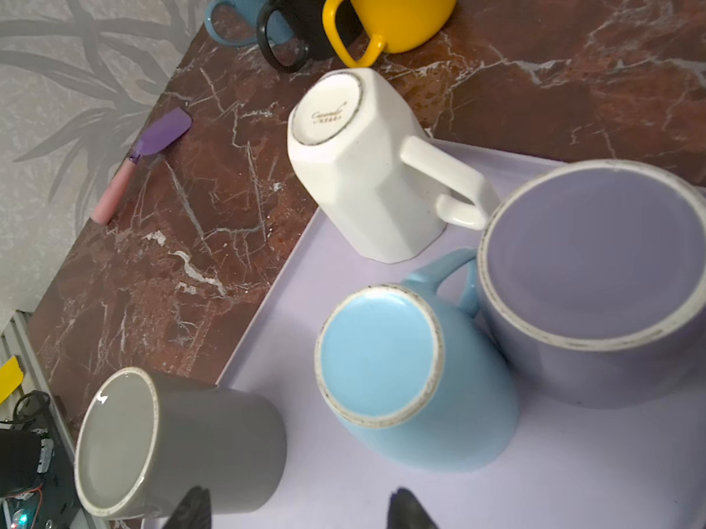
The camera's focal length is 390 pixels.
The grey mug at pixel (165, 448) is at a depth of 19.0 cm.
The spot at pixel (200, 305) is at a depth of 38.4 cm.
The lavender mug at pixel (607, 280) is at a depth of 15.8 cm.
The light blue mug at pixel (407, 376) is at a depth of 15.6 cm.
